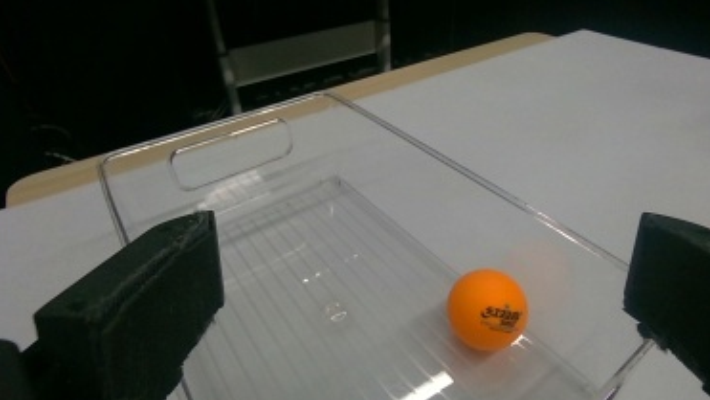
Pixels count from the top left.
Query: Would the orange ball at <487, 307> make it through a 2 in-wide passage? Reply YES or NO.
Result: YES
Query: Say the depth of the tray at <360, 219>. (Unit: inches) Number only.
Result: 12.4
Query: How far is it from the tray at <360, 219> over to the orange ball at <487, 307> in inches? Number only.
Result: 5.5
